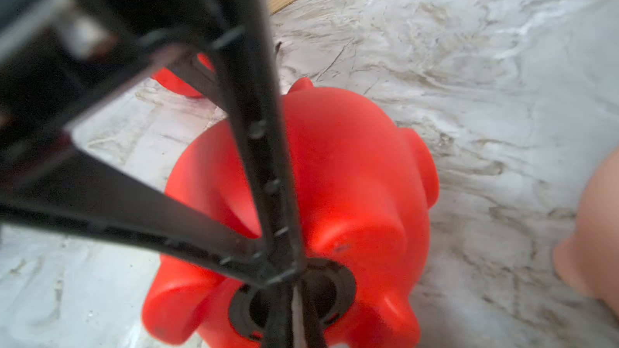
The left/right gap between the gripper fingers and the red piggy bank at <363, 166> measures 0.8 in to the right.
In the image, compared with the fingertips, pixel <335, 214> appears higher.
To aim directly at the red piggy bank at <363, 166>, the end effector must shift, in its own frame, up.
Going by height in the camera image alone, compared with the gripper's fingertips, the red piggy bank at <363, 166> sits higher.
